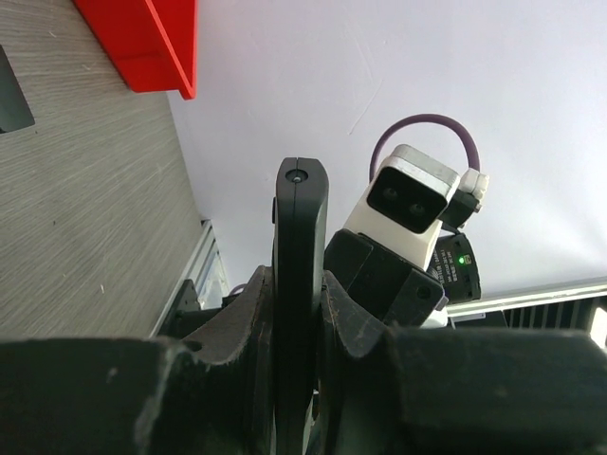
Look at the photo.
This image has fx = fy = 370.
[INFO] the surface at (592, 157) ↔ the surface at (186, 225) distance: 79.8 centimeters
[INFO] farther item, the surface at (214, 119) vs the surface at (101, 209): the surface at (214, 119)
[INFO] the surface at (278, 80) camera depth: 66.4 centimeters
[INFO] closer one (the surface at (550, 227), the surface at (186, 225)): the surface at (186, 225)
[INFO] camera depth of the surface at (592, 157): 74.1 centimeters
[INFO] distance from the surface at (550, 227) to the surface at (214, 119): 74.0 centimeters
